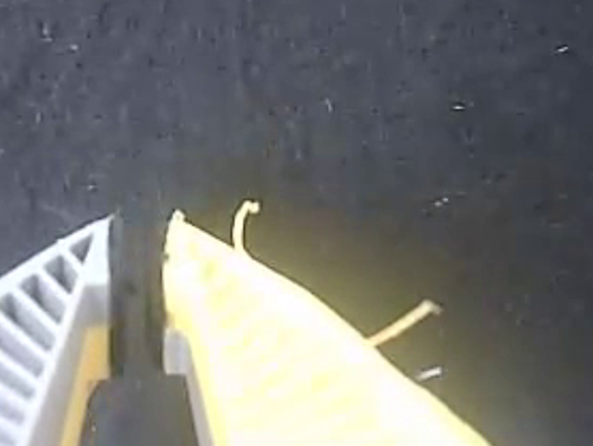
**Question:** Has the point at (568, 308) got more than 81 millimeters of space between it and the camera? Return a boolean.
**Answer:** True

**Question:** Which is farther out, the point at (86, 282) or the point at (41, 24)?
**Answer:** The point at (41, 24).

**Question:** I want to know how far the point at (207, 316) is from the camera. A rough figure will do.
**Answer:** 113 millimeters.

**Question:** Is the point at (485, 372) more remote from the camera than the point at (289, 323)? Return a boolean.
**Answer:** True

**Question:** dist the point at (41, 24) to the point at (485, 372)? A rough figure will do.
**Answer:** 87 millimeters.

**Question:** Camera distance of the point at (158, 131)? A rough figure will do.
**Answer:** 150 millimeters.

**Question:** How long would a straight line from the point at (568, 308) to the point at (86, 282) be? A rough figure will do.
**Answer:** 76 millimeters.

